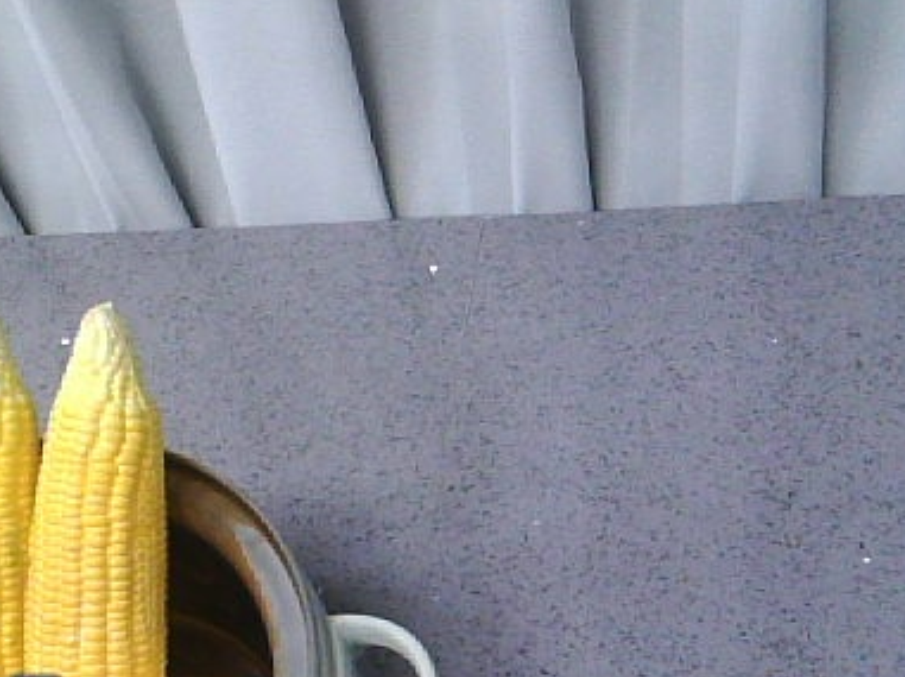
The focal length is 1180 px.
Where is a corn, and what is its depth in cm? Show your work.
Location: (98, 566)
Endpoints: (29, 565), (165, 565)
Apparent span = 165 - 29 = 136 px
True span ≈ 4.5 cm
Depth = focal length × true span / apparent span = 1180 × 4.5 / 136 = 39.0 cm
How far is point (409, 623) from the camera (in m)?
0.532
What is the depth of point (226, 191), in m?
0.734
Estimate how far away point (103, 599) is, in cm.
39.7
